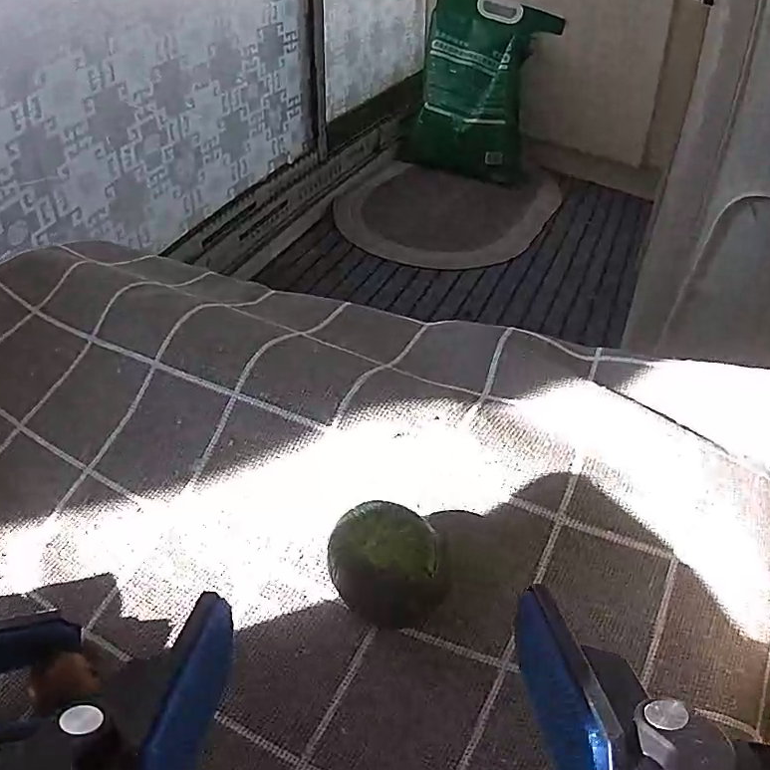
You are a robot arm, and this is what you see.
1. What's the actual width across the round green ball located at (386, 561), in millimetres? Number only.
26
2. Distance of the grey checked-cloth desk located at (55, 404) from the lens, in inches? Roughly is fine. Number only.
7
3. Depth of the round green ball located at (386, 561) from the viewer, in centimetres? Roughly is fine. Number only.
13
